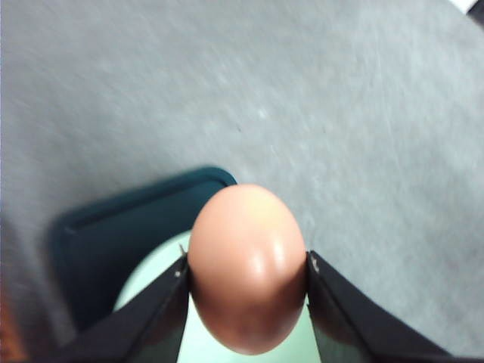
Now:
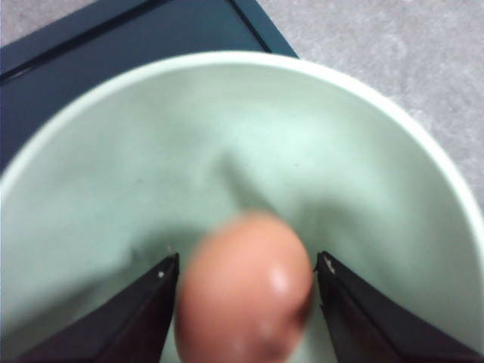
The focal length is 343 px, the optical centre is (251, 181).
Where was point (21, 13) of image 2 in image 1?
[115, 178]
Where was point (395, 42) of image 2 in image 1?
[309, 219]
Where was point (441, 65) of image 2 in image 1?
[331, 234]
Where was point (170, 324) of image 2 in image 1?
on the gripper
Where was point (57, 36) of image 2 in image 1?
[137, 196]
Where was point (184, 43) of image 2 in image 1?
[202, 206]
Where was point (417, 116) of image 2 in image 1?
hidden
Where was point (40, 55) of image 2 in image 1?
[127, 204]
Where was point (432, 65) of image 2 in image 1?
[327, 234]
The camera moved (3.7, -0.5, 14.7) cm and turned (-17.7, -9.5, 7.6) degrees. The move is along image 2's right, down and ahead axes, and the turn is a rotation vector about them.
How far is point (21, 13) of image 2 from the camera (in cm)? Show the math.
Match in image 1: (115, 178)
Lens distortion: small
Corrected for the turn = (115, 178) rotated by (17.7, 9.5, -7.6) degrees = (167, 86)
Parallax in x = 167 - 21 = 146 px
Pixels from centre = 167 - 251 = -84 px
Depth = (focal length · move right - pixels from centre · move ahead) / parallax = (343 · 3.7 - (-84) · 14.7) / 146 = (1269.1 - (-1234.8)) / 146 = 2503.9 / 146 = 17.2 cm
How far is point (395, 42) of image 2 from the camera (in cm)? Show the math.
Match in image 1: (309, 219)
Lens distortion: small
Corrected for the turn = (309, 219) rotated by (17.7, 9.5, -7.6) degrees = (369, 99)
Parallax in y = 99 - 42 = 57 px
Pixels from centre = 99 - 181 = -82 px
Depth = (focal length · move down - pixels from centre · move ahead) / parallax = (343 · (-0.5) - (-82) · 14.7) / 57 = (-171.5 - (-1205.4)) / 57 = 1033.9 / 57 = 18.1 cm
